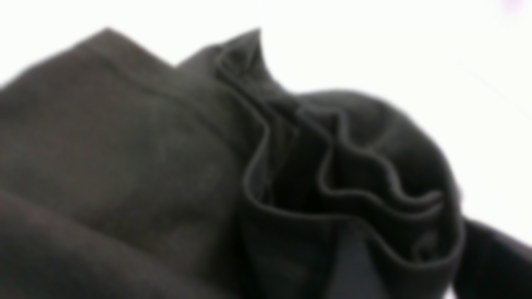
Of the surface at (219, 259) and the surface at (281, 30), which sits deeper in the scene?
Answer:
the surface at (281, 30)
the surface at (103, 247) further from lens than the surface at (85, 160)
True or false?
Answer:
false
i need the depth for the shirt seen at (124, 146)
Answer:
8.8 inches
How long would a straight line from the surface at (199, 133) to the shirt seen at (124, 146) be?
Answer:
1.8 inches
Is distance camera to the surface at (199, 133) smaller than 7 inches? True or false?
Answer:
false
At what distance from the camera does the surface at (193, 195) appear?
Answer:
8.4 inches
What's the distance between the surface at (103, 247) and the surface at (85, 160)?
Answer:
2.2 inches
